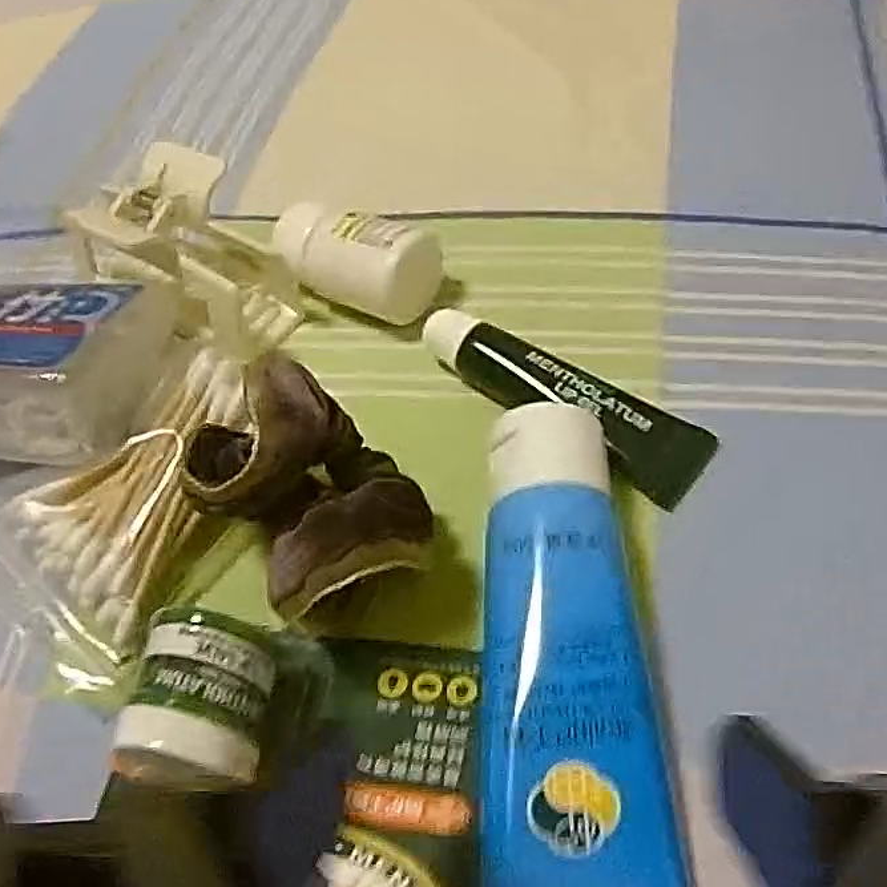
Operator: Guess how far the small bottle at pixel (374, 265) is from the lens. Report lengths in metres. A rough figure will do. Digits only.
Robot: 0.27
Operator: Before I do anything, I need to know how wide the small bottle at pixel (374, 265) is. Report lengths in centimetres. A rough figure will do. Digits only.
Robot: 3
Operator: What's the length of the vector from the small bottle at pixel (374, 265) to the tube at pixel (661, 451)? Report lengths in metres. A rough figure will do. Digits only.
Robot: 0.10
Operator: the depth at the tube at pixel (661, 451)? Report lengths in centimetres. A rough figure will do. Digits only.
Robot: 25
